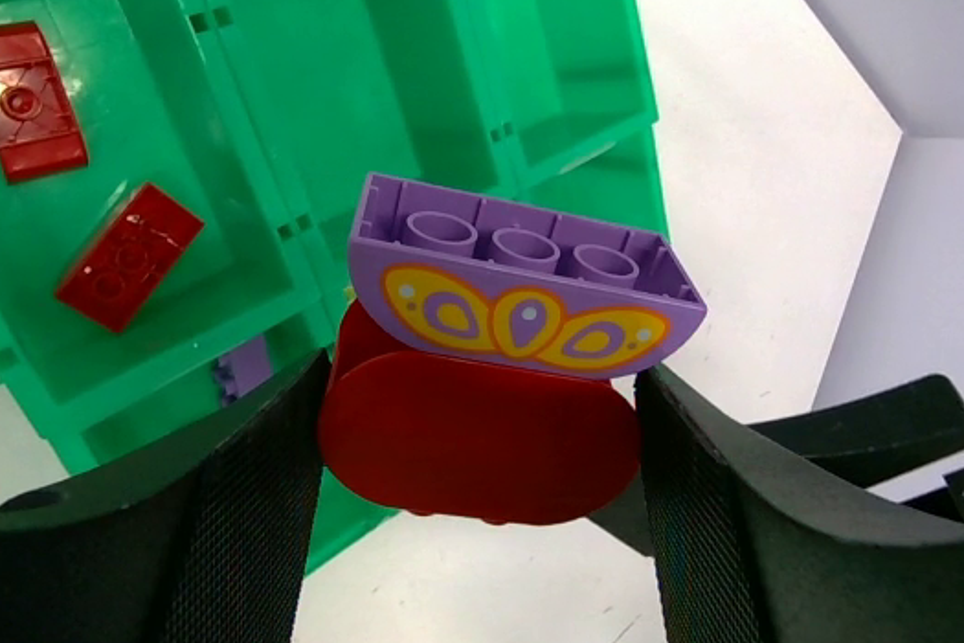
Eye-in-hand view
the purple brick @ <520, 283> width:
31 millimeters
the counter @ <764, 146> depth value:
683 millimeters
nearer to lens (the green tray / the red brick @ <480, 458>):
the red brick
length (the purple brick @ <520, 283>):
61 millimeters
estimated depth of the purple brick @ <520, 283>:
116 millimeters
